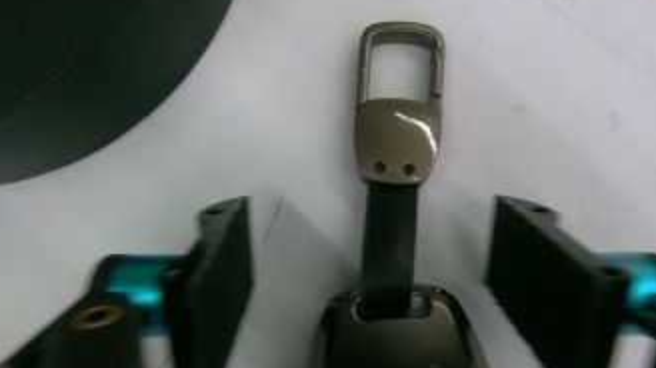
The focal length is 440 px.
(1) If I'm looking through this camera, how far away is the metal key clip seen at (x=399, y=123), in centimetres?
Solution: ~10.2 cm
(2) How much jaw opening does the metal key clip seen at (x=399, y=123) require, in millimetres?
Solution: ~19 mm
